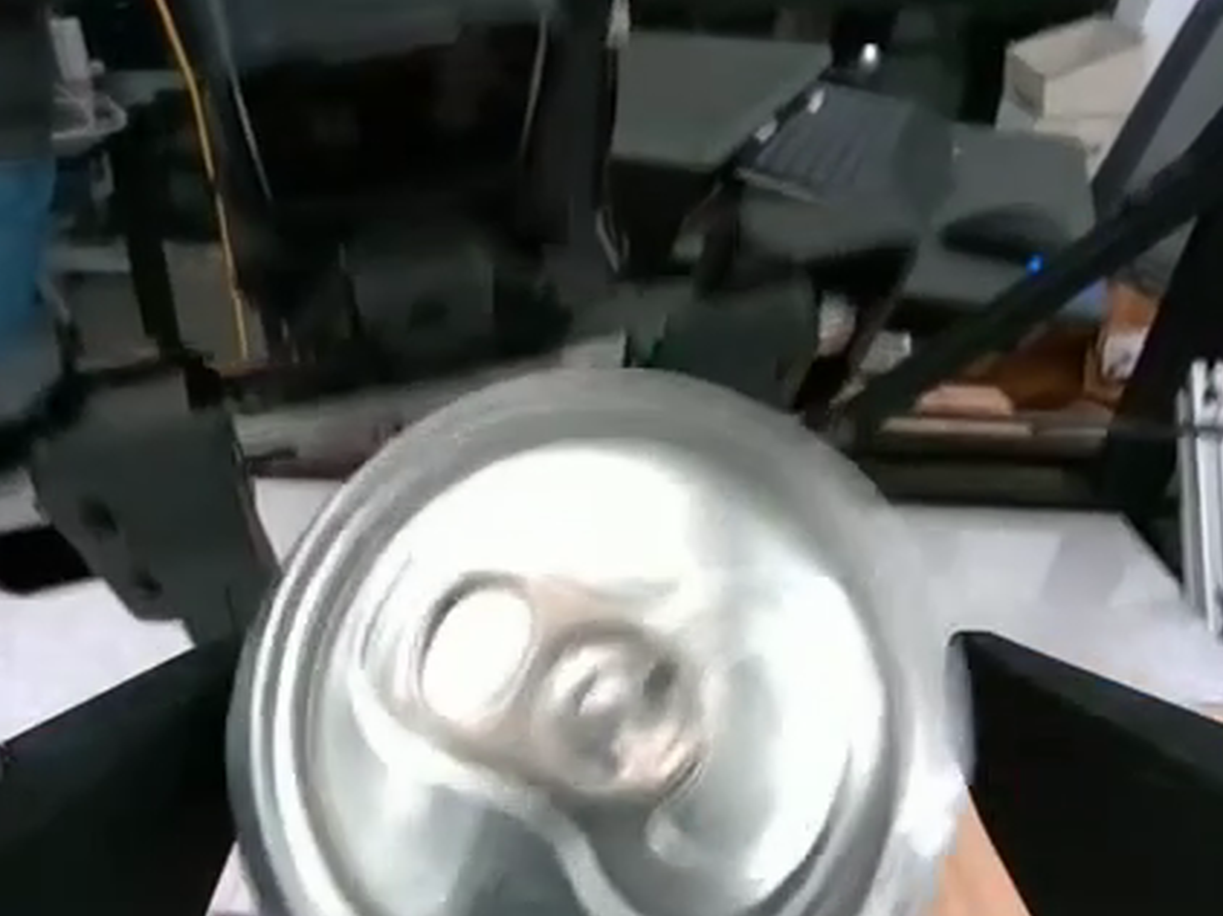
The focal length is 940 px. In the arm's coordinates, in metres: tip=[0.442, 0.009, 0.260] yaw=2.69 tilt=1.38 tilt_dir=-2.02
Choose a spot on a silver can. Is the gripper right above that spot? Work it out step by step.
Silver can: at (598, 746)
Spot straight below the gripper: (599, 667)
Gap right in the picture ≈ -0.003 m
Gap up in the picture ≈ -0.033 m
Picture right, in the arm's axes = (cos(yaw), sin(yaw)) = (cos(2.69), sin(2.69)) = (-0.900, 0.436)
Picture up, in the arm's axes = (-sin(yaw), cos(yaw)) = (-0.436, -0.900)
Move = gap right × picture right + gap up × picture up = -0.003 × (-0.900, 0.436) + (-0.033) × (-0.436, -0.900) = (0.017, 0.028) m
Target = tip + move = (0.442, 0.009) + (0.017, 0.028) = (0.459, 0.037) m
Distance to move = √(0.017² + 0.028²) = 0.033 m
Lined up (within 0.02 m)? 0.033 ≥ 0.02, so no
